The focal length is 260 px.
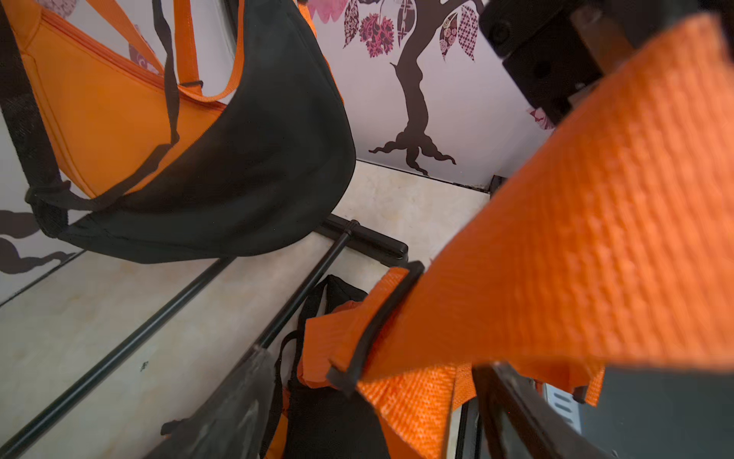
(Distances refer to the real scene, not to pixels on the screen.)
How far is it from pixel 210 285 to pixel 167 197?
248 millimetres

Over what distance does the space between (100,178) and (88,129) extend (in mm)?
42

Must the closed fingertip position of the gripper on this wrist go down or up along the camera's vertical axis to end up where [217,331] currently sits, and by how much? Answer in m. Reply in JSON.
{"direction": "down", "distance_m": 0.107}

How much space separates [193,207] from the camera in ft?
0.84

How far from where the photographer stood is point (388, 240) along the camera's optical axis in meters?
0.47

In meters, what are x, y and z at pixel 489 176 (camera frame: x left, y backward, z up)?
(-0.321, -0.690, 0.112)

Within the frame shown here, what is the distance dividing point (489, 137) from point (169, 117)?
627 mm

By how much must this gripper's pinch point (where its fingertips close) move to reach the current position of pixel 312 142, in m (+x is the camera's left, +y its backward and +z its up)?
(0.060, -0.174, 0.127)

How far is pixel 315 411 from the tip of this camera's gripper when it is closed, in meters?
0.24

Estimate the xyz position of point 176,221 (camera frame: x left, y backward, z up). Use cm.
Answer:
(19.5, -25.8, -0.1)

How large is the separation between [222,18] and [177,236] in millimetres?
708

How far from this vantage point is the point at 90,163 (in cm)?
24.0

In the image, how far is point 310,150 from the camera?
0.27m

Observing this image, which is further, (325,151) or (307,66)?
(325,151)

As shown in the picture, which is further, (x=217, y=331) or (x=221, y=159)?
(x=217, y=331)

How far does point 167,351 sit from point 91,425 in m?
0.09

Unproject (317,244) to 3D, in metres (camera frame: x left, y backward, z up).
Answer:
(0.104, -0.511, -0.044)

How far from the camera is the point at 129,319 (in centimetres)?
39.9

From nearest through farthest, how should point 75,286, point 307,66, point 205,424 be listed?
point 205,424 → point 307,66 → point 75,286

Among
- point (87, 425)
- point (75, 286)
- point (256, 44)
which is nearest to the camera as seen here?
point (256, 44)

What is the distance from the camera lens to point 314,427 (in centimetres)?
27.1

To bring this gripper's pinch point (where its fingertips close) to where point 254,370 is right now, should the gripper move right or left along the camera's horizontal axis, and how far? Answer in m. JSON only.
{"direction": "left", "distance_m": 0.037}

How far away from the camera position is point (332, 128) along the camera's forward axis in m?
0.27

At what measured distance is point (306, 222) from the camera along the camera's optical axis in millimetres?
328

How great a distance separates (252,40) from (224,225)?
0.551 feet

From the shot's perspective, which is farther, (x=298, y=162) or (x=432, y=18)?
(x=432, y=18)

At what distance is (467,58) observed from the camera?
549 millimetres
